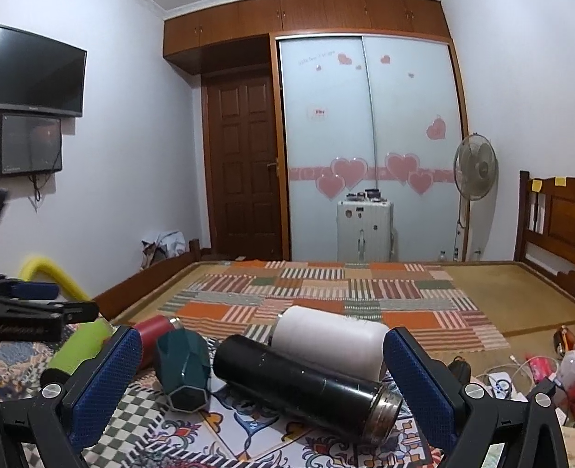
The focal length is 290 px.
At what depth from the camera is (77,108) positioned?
1135 millimetres

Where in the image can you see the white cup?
[331, 344]

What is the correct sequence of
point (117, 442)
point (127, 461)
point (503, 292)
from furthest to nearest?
point (503, 292)
point (117, 442)
point (127, 461)

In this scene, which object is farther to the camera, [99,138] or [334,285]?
[99,138]

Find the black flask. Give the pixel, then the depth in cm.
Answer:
(303, 384), 23.7 cm

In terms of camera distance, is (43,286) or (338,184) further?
(338,184)

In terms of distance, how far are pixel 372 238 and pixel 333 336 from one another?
1.597 m

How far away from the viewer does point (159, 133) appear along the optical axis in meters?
2.157

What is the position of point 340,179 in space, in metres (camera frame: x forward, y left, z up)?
(2.159, -0.412, 0.421)

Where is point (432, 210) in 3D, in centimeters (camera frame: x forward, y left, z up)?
(207.3, -115.3, 19.9)

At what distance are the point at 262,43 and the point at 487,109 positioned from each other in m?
1.877

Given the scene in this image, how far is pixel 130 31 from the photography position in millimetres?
1548

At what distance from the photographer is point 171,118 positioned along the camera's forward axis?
2352 millimetres

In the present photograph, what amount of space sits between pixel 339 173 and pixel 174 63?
1908 millimetres

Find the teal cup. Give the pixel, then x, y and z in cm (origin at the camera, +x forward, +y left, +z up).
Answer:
(182, 368), at (26.0, 10.7, -13.9)

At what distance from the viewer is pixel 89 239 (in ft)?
4.527

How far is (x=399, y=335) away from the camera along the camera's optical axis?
0.339 ft

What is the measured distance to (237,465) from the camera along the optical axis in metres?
0.188

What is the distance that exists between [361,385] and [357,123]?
6.977 ft

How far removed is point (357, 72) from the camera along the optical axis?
1.954 metres
